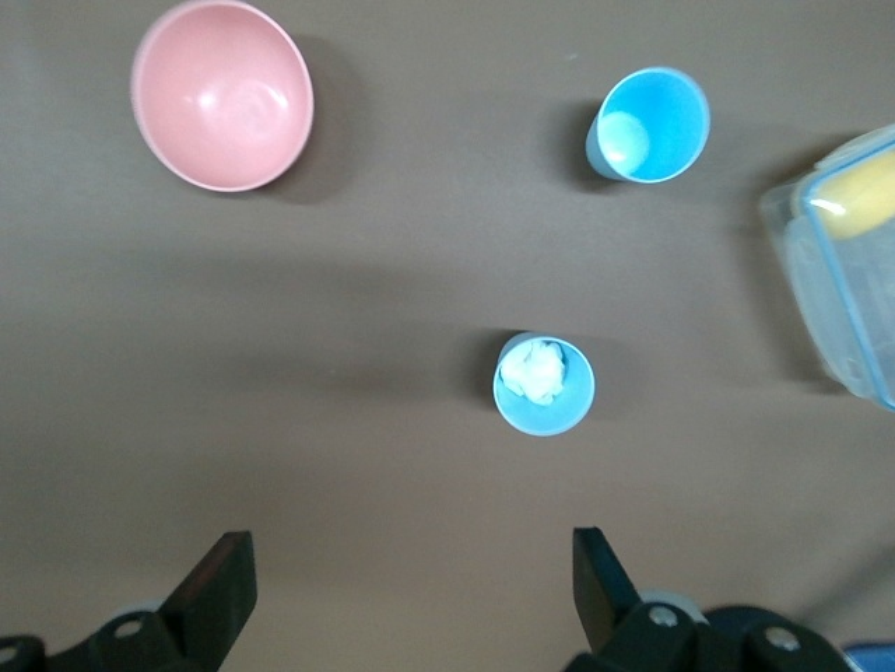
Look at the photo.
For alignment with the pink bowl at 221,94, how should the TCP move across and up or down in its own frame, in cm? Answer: left 17.2 and up 22.4
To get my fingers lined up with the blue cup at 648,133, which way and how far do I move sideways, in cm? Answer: right 17.4
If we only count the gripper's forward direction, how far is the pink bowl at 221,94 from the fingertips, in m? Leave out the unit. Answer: 0.300
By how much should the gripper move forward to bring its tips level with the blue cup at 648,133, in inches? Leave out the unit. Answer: 11.7
